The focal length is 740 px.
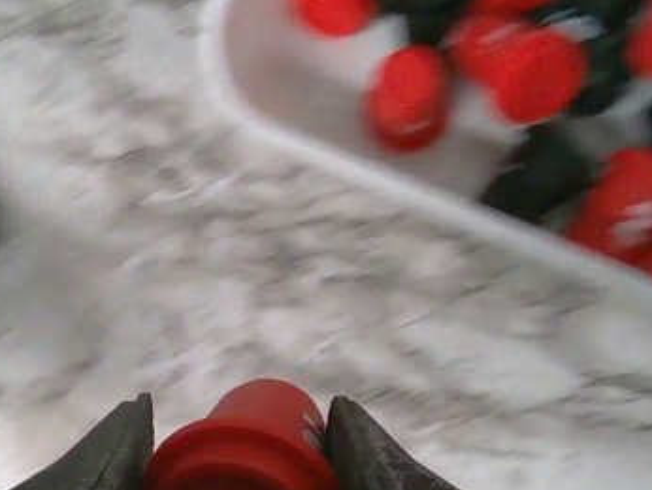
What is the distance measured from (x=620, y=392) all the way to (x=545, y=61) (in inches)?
5.16

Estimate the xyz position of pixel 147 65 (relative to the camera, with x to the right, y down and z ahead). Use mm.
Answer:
(-89, -89, 373)

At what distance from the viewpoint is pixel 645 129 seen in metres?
0.315

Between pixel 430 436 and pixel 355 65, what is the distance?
16.8 centimetres

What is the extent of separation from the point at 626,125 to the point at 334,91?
123mm

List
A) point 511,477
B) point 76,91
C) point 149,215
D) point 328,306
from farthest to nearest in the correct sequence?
point 76,91 > point 149,215 > point 328,306 > point 511,477

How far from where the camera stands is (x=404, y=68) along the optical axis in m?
0.300

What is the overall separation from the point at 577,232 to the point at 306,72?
141mm

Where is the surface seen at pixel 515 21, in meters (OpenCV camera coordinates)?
(0.071, -0.084, 0.302)

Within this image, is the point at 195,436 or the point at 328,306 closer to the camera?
the point at 195,436

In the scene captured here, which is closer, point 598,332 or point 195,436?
point 195,436

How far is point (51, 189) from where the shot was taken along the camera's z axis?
367mm

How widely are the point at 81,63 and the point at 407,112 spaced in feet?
0.587

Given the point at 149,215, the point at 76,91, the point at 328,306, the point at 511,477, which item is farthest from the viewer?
the point at 76,91

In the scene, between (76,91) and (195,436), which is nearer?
(195,436)

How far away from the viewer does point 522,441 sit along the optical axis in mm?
301

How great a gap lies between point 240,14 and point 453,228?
126 mm

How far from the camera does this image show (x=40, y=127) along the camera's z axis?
1.234 ft

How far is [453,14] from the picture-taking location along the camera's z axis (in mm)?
302

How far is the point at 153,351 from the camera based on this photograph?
0.338m

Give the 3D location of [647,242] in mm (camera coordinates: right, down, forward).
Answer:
(120, 0, 291)

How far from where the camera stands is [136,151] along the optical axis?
14.29 inches

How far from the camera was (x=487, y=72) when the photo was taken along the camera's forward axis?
11.50 inches
